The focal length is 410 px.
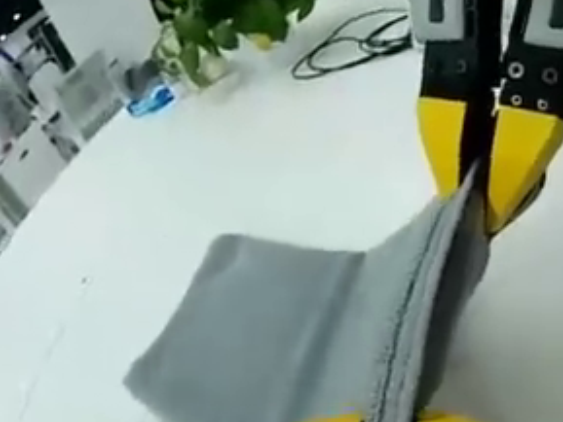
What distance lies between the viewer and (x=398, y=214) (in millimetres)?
353

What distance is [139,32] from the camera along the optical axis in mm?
2910

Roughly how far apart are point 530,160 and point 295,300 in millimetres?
247

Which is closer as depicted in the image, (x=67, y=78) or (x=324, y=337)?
(x=324, y=337)

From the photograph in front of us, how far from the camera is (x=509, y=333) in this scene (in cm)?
22.9

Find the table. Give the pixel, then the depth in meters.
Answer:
(88, 337), 0.456 meters

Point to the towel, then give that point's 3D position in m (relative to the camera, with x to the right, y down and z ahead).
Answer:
(304, 337), at (0.015, 0.095, 0.305)

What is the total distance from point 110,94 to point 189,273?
2.729 m

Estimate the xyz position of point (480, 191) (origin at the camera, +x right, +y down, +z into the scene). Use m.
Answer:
(0.072, -0.008, 0.138)

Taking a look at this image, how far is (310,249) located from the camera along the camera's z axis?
0.370 m

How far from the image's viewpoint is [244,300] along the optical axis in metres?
0.365

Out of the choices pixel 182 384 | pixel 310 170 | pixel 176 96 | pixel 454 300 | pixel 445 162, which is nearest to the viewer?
pixel 454 300

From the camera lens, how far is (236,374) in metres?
0.312

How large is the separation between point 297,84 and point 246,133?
0.130 meters

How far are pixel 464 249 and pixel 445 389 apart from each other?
14.3 centimetres

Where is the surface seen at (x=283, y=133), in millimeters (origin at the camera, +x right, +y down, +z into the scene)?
(0, -105, 557)

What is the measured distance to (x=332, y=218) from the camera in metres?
0.389

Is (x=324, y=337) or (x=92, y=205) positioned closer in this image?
(x=324, y=337)

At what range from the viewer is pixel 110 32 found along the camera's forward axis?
300.7 centimetres
